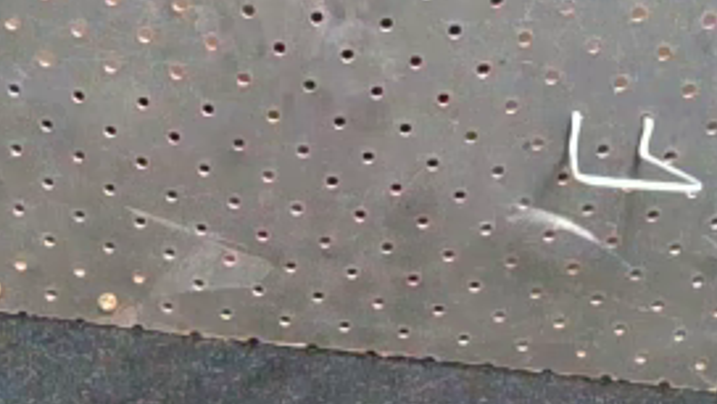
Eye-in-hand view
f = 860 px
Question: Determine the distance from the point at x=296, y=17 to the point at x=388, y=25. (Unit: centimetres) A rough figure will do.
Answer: About 3 centimetres, straight-line.

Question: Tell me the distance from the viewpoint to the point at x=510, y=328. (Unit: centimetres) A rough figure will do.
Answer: 38 centimetres from the camera.

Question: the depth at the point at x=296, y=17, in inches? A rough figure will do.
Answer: Somewhere near 13 inches.

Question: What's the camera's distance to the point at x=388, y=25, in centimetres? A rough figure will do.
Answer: Maybe 33 centimetres.

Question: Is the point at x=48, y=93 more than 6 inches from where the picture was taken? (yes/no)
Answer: Yes.

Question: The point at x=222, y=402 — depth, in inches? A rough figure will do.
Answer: It's about 13 inches away.

